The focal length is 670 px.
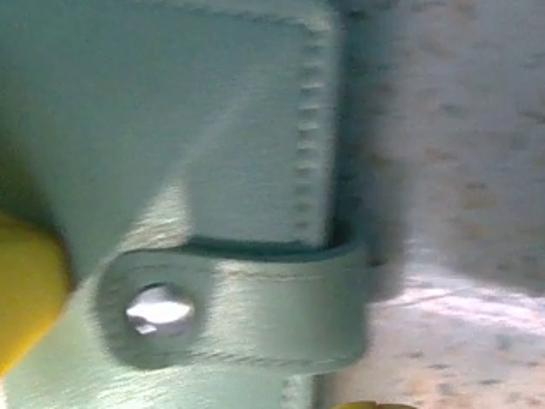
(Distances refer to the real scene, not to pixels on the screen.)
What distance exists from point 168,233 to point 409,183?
0.131 ft

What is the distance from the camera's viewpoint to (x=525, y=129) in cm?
9.7

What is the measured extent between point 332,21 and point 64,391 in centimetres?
9.2

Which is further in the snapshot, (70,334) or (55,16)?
(70,334)

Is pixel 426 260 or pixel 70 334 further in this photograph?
pixel 70 334

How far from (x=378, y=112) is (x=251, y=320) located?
39 mm

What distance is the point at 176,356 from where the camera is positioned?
117 millimetres

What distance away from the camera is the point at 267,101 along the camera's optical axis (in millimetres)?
96

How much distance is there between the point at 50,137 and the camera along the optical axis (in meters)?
0.117

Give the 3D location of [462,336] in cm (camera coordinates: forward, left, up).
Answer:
(11.5, -3.3, -2.3)

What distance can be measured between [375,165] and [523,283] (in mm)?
31

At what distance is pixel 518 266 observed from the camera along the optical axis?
0.346 feet

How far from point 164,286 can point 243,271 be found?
0.015m

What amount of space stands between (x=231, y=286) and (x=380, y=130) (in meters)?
0.034

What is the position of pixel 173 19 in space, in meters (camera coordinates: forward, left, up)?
(0.098, 0.014, 0.026)

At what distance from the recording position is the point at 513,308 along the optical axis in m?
0.109

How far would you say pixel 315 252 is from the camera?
0.104 meters

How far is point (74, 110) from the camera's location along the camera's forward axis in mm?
112

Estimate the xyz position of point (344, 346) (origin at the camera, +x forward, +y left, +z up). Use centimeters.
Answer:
(10.9, -1.2, -2.3)

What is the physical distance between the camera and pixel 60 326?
0.438 feet
